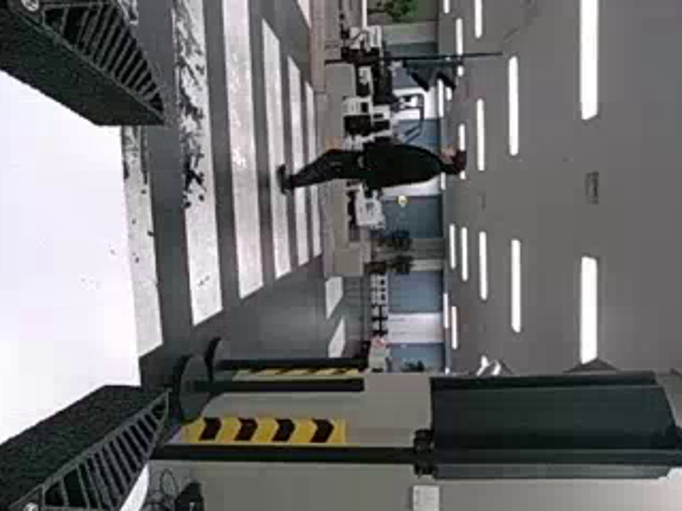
(1) How much distance separates the camera from point column 482, row 305? (Unit: m)
Solution: roughly 8.43 m
(2) How much distance separates the camera from point column 71, row 252? (Unit: m)
Solution: roughly 0.46 m
(3) How much distance separates the camera from point column 239, row 331? (Unit: m)
Solution: roughly 3.09 m
(4) How much distance separates the camera from point column 461, row 343? (Unit: m)
Solution: roughly 10.95 m
(5) How much distance separates the camera from point column 651, row 130? (Unit: m)
Solution: roughly 2.88 m
(6) How much distance separates the camera from point column 342, row 103? (Unit: m)
Solution: roughly 7.68 m
(7) I'd like the distance from the camera to point column 180, row 352. (Unit: m)
Solution: roughly 2.24 m
